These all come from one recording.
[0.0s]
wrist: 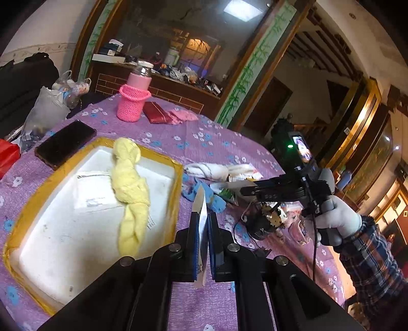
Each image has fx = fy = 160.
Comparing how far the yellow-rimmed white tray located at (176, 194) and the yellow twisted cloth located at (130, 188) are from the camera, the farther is the yellow-rimmed white tray.
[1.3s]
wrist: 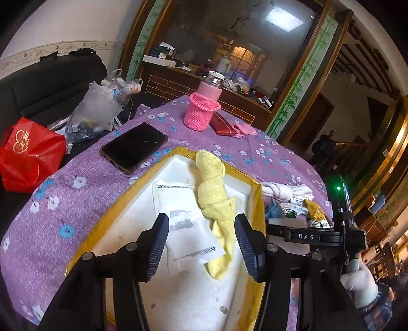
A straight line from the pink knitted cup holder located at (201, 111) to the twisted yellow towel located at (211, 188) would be twenty-seven centimetres long.
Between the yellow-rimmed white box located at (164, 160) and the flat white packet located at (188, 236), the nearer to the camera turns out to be the flat white packet.
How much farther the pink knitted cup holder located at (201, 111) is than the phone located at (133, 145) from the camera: fourteen centimetres.
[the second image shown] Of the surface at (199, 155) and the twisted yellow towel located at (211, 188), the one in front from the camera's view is the twisted yellow towel located at (211, 188).
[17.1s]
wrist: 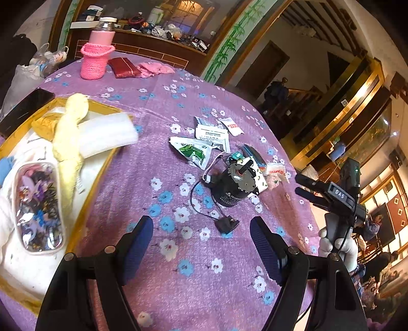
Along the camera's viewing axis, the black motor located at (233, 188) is twenty-three centimetres out.
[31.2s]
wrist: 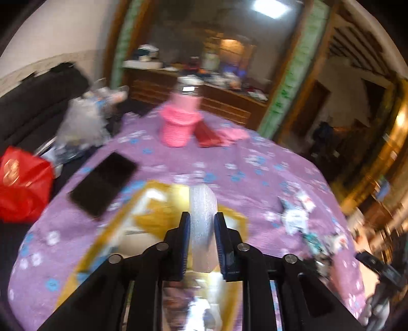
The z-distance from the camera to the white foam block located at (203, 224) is eleven centimetres.
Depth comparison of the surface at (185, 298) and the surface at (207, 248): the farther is the surface at (185, 298).
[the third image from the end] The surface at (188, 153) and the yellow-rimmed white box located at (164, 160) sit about seven centimetres from each other.
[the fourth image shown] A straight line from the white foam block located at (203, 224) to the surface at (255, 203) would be twenty-seven centimetres long.
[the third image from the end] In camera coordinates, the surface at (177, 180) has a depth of twenty-seven centimetres.
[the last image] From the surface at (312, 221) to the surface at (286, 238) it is fifteen centimetres.
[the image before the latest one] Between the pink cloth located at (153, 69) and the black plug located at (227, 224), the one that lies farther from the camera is the pink cloth.
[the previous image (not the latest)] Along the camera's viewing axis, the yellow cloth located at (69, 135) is fourteen centimetres out.
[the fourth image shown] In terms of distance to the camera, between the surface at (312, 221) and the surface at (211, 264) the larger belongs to the surface at (312, 221).
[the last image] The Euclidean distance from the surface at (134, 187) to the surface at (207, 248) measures twenty-two centimetres.
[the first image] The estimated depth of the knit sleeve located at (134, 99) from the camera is thirty-seven centimetres.
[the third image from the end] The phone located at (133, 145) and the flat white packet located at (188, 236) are twenty centimetres apart.
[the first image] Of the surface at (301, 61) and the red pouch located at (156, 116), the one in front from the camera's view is the red pouch located at (156, 116).
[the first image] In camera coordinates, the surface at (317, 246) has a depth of twenty centimetres.
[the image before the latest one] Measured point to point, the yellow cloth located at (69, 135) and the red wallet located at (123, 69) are thirty-five centimetres apart.
